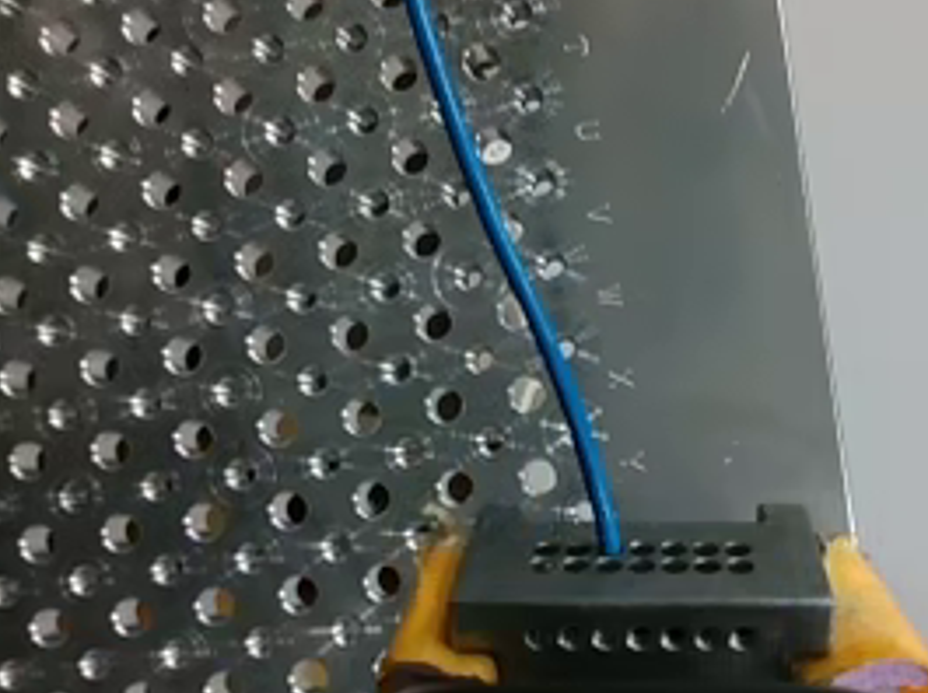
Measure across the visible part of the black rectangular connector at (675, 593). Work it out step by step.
Actual span ≈ 4.3 cm
Opposite edges: (456, 593), (828, 593)
Span in pixels = 828 - 456 = 372 px
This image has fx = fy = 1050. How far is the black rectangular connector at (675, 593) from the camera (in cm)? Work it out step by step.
Depth = focal length × actual span / span in pixels = 1050 × 4.3 / 372 = 12.1 cm
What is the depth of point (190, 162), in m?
0.26
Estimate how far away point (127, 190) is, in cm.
25.5
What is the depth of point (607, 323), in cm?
25.3
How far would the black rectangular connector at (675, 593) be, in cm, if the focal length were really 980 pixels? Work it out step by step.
Depth = focal length × actual span / span in pixels = 980 × 4.3 / 372 = 11.3 cm
